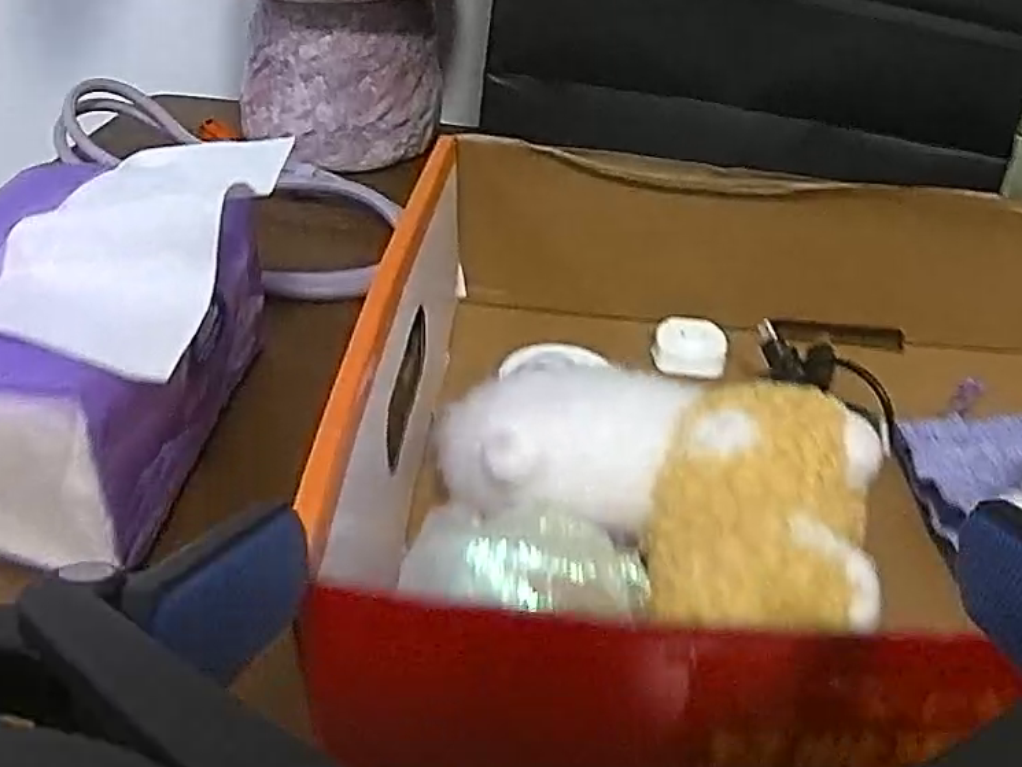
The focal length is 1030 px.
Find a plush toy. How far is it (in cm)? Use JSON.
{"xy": [744, 485], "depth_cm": 24.7}
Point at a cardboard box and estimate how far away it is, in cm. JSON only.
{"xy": [515, 243], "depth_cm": 39.8}
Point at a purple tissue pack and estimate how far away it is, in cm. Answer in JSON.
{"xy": [26, 453], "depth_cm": 22.7}
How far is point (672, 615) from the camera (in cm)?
22.4
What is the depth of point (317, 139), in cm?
49.8
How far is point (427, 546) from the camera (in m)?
0.221
